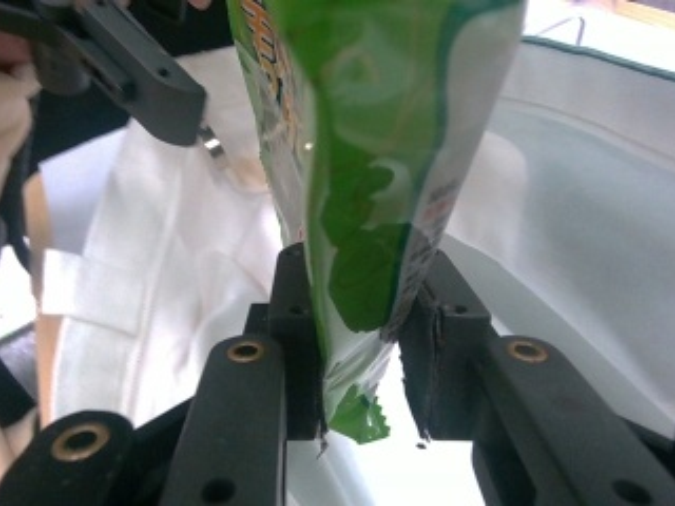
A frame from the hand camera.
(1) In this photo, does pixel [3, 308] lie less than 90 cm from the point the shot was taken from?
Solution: Nope.
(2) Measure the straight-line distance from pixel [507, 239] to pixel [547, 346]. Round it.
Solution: About 15 cm apart.
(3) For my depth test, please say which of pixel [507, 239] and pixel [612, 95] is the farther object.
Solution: pixel [507, 239]
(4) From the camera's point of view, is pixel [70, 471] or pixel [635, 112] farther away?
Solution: Pixel [635, 112] is further away.
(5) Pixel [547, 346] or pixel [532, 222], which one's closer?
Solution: Pixel [547, 346], I think.
